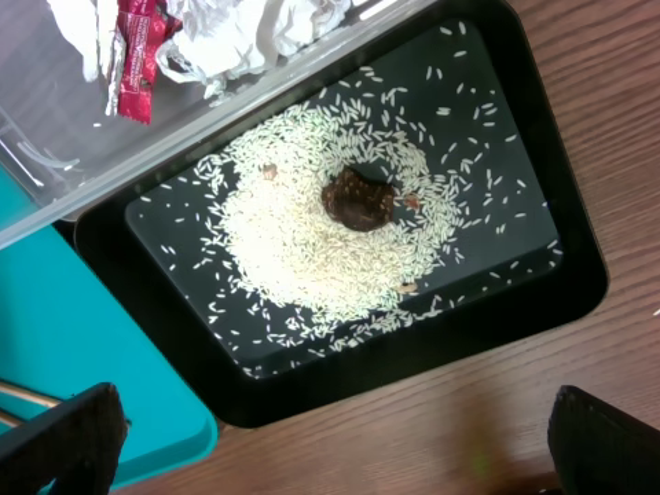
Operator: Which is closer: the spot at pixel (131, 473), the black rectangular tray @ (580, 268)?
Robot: the black rectangular tray @ (580, 268)
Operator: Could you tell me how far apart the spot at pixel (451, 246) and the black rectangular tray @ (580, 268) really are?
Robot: 7.6 centimetres
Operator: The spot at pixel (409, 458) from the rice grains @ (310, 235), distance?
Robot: 22.2 centimetres
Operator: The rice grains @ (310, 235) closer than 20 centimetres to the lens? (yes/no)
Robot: no
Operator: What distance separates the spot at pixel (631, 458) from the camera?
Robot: 6.9 centimetres
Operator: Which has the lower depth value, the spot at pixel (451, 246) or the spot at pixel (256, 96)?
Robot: the spot at pixel (256, 96)
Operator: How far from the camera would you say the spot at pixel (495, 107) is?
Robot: 24.4 centimetres
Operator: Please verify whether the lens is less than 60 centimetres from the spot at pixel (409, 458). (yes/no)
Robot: yes
